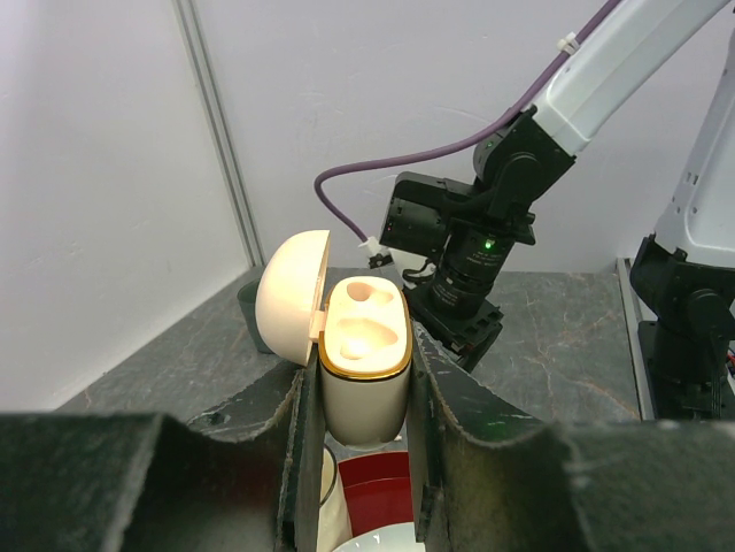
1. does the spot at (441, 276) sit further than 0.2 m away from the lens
Yes.
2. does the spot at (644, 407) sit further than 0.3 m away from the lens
Yes.
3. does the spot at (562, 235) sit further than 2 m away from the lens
No.
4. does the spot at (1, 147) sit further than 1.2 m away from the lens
No.
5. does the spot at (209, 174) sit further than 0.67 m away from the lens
Yes.
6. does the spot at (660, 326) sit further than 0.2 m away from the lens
Yes.
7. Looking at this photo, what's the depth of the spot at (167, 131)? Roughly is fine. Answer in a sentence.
The estimated depth of the spot at (167, 131) from the camera is 0.80 m.
